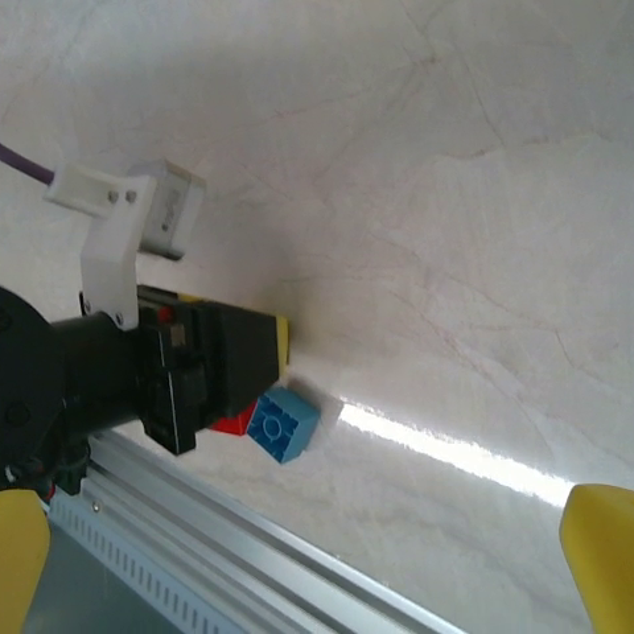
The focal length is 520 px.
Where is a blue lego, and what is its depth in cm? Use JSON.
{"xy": [283, 422], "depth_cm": 30.1}
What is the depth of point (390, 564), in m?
0.288
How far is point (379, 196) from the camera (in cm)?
27.6
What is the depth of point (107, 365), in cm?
22.6
